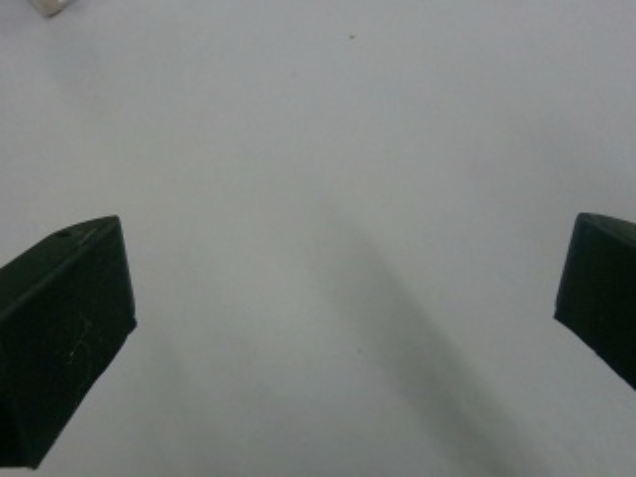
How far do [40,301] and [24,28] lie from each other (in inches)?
10.45

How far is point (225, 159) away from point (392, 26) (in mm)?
109

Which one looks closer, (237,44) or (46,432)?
(46,432)

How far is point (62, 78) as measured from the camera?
22.9cm

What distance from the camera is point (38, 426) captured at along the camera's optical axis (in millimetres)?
61

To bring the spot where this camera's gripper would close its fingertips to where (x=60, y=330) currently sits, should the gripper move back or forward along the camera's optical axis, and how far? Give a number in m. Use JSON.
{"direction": "back", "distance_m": 0.048}

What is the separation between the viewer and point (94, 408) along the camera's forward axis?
0.517 ft

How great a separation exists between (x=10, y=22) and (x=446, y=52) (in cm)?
25.1

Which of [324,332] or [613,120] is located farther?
[613,120]

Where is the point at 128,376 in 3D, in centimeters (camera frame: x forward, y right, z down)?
(16.1, -7.2, 5.2)

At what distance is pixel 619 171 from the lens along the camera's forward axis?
17.2 cm

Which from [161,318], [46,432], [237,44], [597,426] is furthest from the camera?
[237,44]

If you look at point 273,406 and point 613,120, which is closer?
point 273,406

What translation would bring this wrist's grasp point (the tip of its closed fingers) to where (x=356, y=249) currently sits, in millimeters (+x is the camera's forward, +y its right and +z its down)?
(59, 8, -4)

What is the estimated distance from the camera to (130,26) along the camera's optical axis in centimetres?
23.9

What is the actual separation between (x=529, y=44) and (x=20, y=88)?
261 mm

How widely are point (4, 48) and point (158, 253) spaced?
173mm

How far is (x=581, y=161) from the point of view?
0.18 meters

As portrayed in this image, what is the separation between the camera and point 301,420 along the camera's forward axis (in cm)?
14.9

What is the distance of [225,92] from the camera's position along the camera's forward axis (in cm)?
21.1

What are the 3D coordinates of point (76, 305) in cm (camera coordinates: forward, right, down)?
(6.8, -3.9, 1.1)

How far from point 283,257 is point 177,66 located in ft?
0.40

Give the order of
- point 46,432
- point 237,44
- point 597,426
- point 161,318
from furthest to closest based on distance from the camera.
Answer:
1. point 237,44
2. point 161,318
3. point 597,426
4. point 46,432

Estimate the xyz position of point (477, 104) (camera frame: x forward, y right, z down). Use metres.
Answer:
(0.192, 0.071, -0.060)

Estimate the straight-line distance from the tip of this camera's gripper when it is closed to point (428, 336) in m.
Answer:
0.06

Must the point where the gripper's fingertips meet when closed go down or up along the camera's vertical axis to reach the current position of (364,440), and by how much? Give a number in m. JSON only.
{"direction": "down", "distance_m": 0.059}

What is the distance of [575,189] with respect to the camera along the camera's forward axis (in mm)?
171
